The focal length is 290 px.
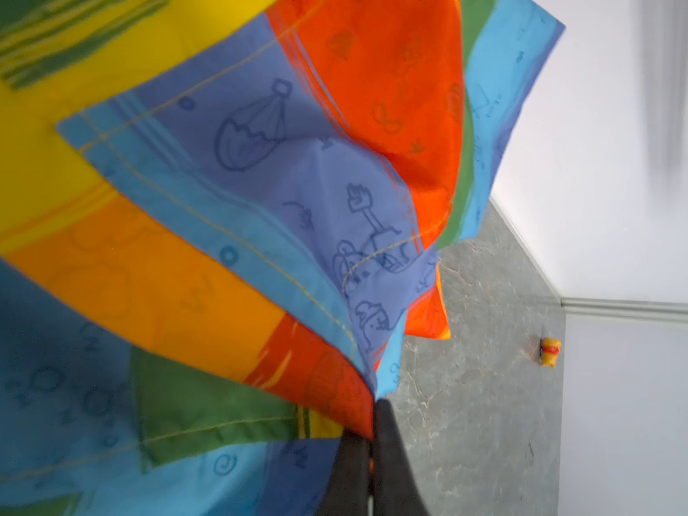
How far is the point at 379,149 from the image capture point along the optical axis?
134 mm

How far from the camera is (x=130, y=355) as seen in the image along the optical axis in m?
0.09

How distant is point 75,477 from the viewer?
0.276 feet

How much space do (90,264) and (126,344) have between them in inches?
0.93

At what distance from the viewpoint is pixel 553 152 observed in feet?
1.09

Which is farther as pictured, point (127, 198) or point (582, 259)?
point (582, 259)

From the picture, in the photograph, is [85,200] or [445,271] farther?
[445,271]

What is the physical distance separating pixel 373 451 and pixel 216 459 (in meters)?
0.06

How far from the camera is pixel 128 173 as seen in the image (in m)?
0.09

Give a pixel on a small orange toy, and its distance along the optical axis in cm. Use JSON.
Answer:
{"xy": [551, 351], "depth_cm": 50.3}

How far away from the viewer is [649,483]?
1.722 ft

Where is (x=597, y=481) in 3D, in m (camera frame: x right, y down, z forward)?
(0.522, 0.430, 0.567)

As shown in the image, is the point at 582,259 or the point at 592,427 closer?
the point at 582,259

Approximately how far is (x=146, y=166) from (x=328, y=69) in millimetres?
78

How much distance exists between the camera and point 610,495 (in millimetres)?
551

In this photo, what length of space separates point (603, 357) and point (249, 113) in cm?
85.7

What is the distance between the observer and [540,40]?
0.16m

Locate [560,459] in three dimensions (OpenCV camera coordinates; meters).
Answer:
(0.475, 0.412, 0.610)
